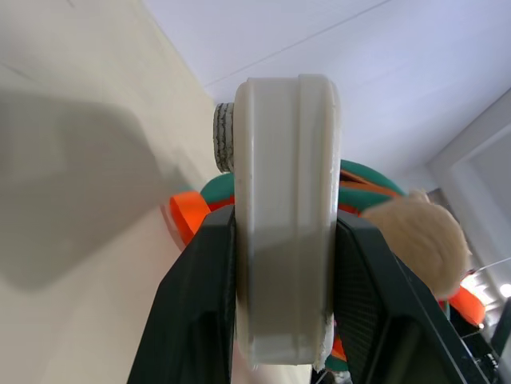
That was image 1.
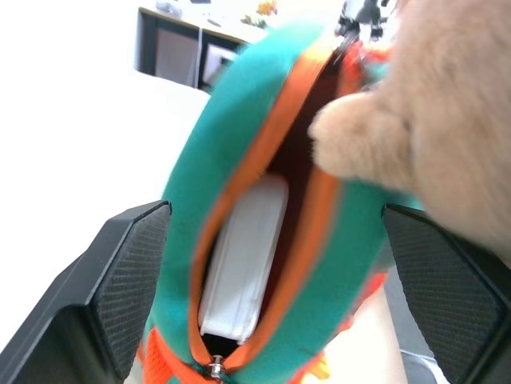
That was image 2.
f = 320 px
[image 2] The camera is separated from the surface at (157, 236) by 9.0 centimetres.
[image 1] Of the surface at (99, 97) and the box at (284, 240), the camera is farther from the surface at (99, 97).
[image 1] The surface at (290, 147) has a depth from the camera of 7.9 centimetres.
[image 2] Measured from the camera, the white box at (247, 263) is 12.3 centimetres away.
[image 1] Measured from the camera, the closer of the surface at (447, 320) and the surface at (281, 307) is the surface at (447, 320).
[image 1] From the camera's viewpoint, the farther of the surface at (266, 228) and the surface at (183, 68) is the surface at (183, 68).
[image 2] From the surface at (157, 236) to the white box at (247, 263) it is 4.4 centimetres.
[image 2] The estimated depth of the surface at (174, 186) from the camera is 11.8 centimetres.
